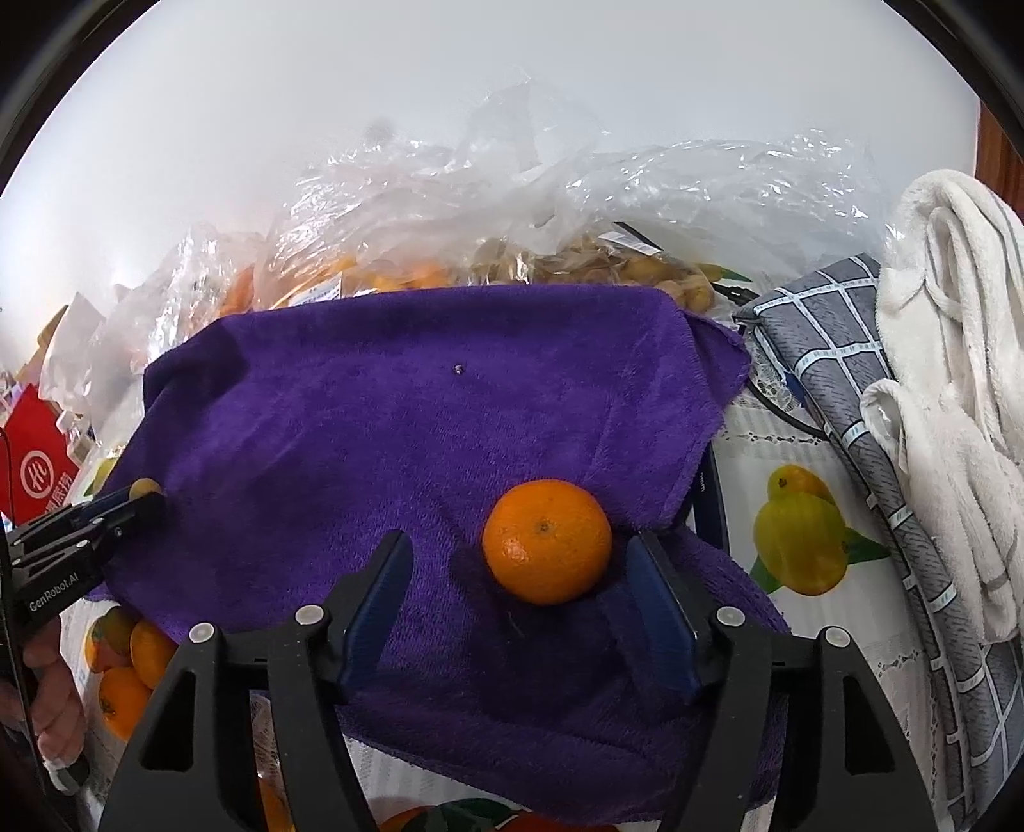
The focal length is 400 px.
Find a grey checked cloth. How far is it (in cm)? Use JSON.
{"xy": [852, 359], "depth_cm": 14.6}
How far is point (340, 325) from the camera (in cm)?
22.7
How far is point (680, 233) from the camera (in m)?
0.209
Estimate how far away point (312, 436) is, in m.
0.190
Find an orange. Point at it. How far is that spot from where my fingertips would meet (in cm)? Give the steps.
Where the fingertips would meet: at (523, 544), depth: about 12.9 cm
Orange: at (546, 541), depth: about 11.2 cm
Ahead = object depth - fingertip depth = 11.2 - 12.9 = -1.7 cm
Right of the fingertips: about 0.7 cm
Down from the fingertips: about -0.6 cm
Distance = sqrt(ahead^2 + right^2 + down^2) = sqrt((-1.7)^2 + 0.7^2 + (-0.6)^2) = 1.9 cm
